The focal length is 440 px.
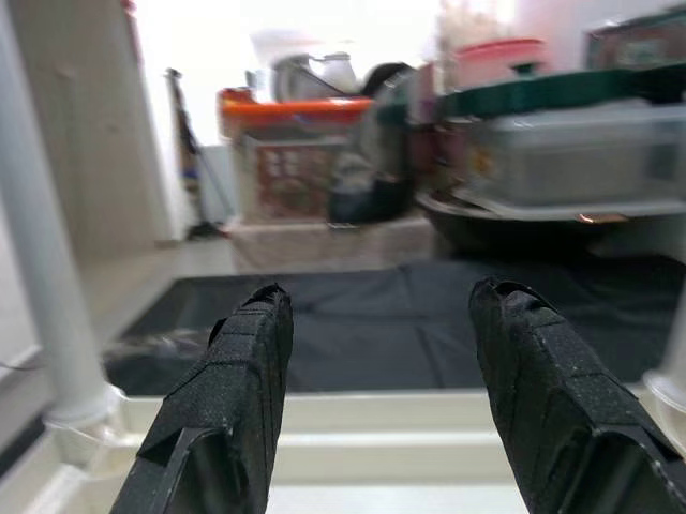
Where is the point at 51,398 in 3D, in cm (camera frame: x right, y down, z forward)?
(-22.4, 11.1, 33.0)

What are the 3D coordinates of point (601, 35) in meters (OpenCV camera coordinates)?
(0.453, -0.386, 0.779)

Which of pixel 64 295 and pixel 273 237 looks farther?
pixel 273 237

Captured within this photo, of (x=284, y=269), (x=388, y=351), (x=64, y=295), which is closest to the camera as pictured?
(x=64, y=295)

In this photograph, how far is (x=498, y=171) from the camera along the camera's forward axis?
0.707 m

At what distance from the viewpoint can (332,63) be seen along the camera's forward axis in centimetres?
138.2

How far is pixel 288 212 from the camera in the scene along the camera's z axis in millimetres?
1036

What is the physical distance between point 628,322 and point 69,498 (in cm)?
56.2

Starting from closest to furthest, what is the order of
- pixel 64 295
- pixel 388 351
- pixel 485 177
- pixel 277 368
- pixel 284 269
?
pixel 277 368 < pixel 64 295 < pixel 388 351 < pixel 485 177 < pixel 284 269

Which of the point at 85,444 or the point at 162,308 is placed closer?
the point at 85,444

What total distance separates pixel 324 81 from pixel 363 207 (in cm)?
59.4

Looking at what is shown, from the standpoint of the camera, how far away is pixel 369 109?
3.111ft

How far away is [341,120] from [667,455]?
96.1 centimetres

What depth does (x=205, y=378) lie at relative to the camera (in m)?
0.067

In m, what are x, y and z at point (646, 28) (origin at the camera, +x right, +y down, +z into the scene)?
(0.476, -0.357, 0.700)

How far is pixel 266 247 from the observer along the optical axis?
103.0 centimetres

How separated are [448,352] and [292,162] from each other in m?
0.654

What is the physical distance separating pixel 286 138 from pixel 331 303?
516 millimetres

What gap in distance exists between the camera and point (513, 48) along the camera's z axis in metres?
0.931

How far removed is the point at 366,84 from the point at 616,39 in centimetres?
51.9

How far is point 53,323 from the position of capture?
0.312 m

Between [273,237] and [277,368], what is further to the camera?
[273,237]

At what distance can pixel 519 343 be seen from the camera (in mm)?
79
